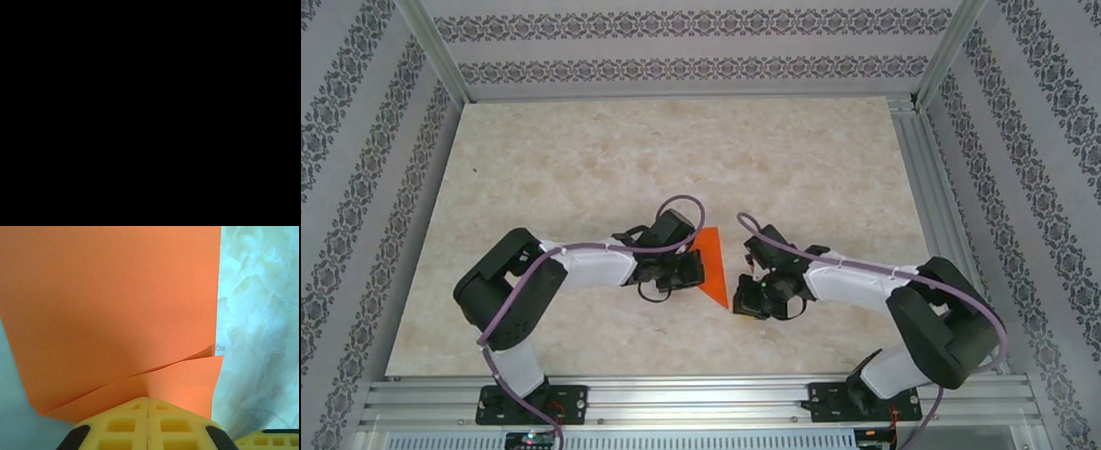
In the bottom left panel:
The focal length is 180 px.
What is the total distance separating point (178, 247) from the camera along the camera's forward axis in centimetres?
8.4

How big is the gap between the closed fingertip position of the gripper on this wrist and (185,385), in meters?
0.027

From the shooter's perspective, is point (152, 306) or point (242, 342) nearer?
point (152, 306)

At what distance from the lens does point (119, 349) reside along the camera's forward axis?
81mm

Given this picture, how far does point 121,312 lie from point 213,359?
0.069 m

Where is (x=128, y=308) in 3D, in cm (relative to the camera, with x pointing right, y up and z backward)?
(-0.8, 1.3, -7.9)

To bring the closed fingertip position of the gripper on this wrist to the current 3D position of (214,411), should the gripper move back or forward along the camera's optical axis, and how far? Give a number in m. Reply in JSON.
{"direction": "forward", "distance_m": 0.038}

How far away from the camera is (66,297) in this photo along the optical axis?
65mm

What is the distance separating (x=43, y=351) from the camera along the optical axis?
6.6 centimetres

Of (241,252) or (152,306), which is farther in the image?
(241,252)

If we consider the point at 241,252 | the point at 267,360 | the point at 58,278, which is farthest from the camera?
the point at 267,360

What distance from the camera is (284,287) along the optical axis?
142 mm

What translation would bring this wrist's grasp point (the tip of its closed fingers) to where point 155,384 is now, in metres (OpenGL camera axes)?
(0.004, 0.011, -0.002)

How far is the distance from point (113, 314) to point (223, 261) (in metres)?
0.070

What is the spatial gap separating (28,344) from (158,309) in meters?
0.054

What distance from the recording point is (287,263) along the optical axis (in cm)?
13.6

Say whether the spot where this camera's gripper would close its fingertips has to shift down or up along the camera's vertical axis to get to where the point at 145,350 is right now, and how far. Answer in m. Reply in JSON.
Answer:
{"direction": "up", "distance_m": 0.029}

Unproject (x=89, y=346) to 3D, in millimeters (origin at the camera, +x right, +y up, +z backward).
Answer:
(-23, -3, -74)

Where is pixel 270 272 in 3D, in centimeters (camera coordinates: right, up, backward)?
(8.7, 4.7, -12.8)

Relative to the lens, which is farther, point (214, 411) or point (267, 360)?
point (267, 360)

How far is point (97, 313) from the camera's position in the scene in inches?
2.86

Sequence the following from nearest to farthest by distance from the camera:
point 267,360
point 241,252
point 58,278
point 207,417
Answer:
point 58,278
point 241,252
point 207,417
point 267,360

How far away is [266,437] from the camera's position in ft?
0.453

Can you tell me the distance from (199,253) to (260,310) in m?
0.073

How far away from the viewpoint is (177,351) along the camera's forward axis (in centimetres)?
9.9

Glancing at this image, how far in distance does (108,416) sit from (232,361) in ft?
0.316

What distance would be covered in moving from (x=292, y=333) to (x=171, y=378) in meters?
0.144
